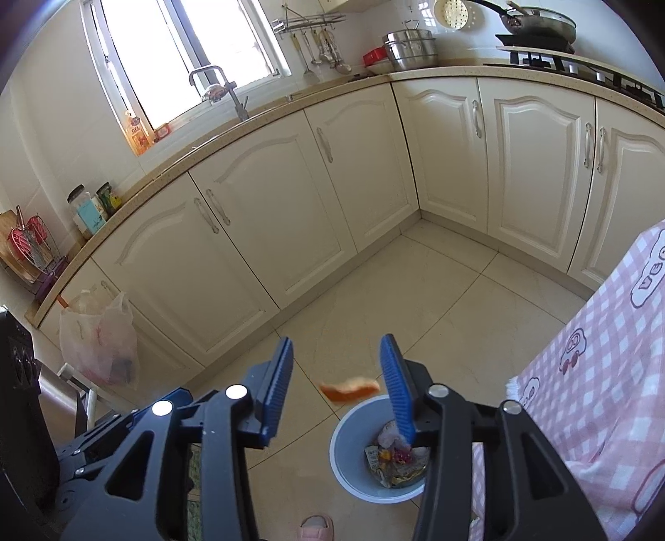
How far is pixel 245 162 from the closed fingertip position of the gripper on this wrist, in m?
0.76

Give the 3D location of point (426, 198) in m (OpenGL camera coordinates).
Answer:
(0.454, 0.397, -1.176)

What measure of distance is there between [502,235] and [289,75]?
4.477 feet

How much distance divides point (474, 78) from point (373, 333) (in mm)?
984

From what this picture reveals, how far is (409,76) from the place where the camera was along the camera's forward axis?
0.74 m

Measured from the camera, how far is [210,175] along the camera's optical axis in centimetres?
66.5

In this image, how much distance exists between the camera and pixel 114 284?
2.007 feet

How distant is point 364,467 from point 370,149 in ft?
3.61

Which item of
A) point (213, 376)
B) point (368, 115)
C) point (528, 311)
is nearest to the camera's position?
point (528, 311)

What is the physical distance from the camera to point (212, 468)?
0.144 feet

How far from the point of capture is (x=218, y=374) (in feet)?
3.32

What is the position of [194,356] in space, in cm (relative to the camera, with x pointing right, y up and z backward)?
(-58.2, -32.1, -91.4)

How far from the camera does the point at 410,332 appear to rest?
0.89m

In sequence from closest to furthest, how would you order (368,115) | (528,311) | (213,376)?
(528,311)
(368,115)
(213,376)

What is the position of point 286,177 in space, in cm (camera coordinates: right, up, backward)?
(-16.4, 34.3, -81.0)

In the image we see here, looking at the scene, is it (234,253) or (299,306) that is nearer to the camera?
(234,253)

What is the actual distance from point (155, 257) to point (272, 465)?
78.4 cm

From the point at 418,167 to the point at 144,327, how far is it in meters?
1.34

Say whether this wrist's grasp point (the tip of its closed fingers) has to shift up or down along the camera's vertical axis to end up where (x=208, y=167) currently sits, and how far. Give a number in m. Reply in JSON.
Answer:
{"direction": "up", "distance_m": 0.368}

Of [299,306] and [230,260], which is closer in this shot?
[230,260]

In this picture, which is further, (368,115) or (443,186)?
(443,186)

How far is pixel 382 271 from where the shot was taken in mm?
1146

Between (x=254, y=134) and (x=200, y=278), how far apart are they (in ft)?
1.67

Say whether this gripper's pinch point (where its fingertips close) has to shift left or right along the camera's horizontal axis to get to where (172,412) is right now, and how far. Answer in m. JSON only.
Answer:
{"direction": "left", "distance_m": 0.053}

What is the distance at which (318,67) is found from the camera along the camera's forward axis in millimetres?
1118

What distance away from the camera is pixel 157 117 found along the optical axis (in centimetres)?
91.5

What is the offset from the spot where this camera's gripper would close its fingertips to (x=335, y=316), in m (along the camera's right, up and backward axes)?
(-0.001, -0.120, -0.920)
